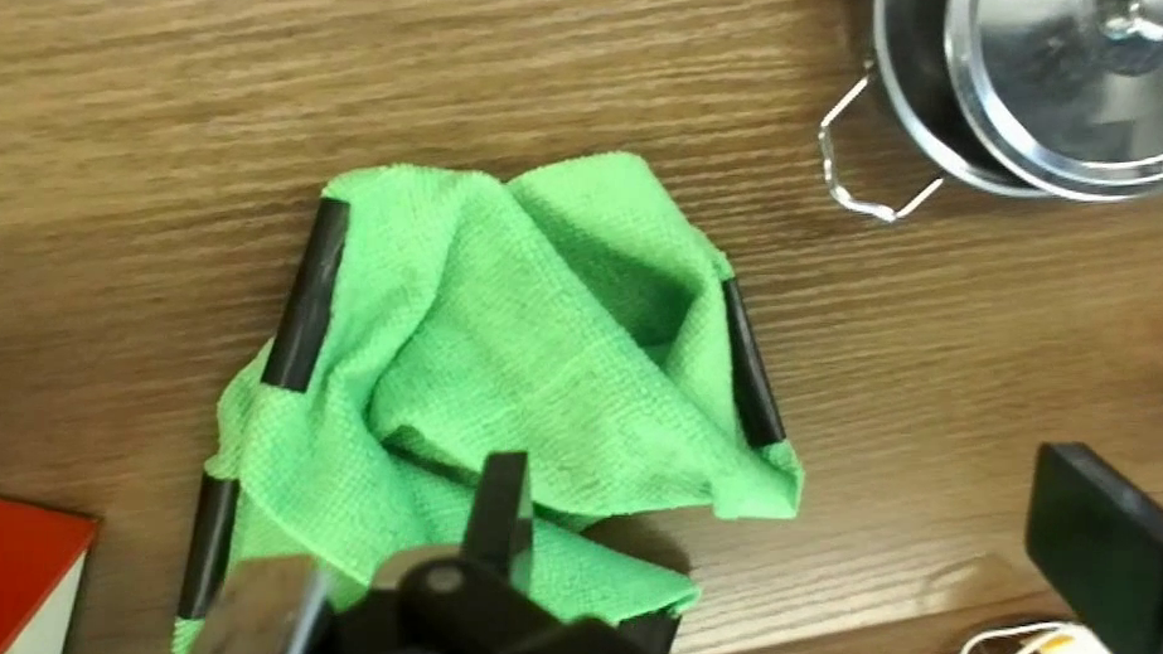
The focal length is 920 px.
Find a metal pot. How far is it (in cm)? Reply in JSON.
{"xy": [1085, 53], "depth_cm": 22.8}
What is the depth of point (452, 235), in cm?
24.7
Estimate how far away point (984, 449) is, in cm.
30.5
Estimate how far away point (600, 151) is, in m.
0.255
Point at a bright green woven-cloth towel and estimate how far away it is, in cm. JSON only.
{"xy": [531, 330], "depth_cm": 24.8}
